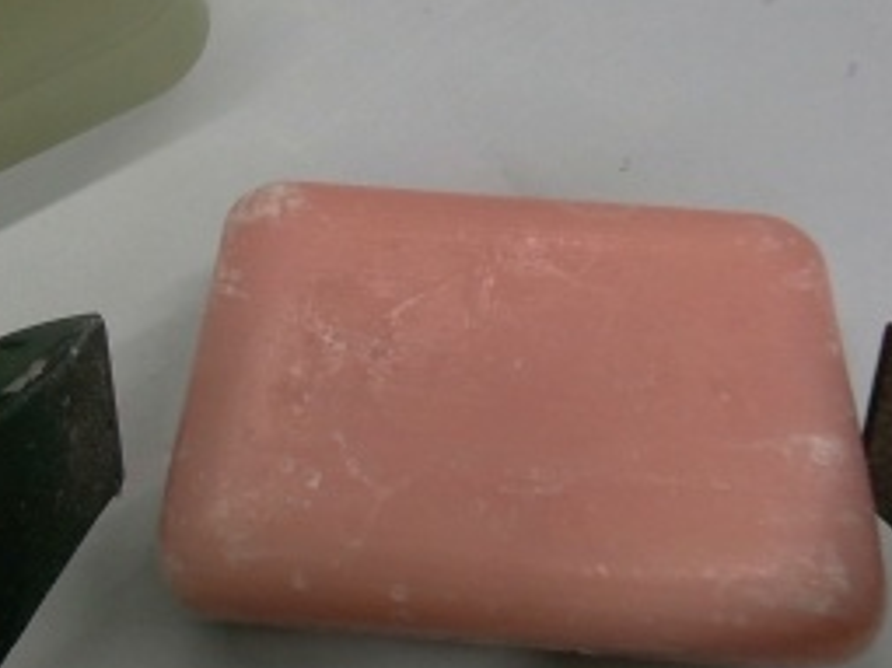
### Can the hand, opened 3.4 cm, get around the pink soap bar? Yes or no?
No.

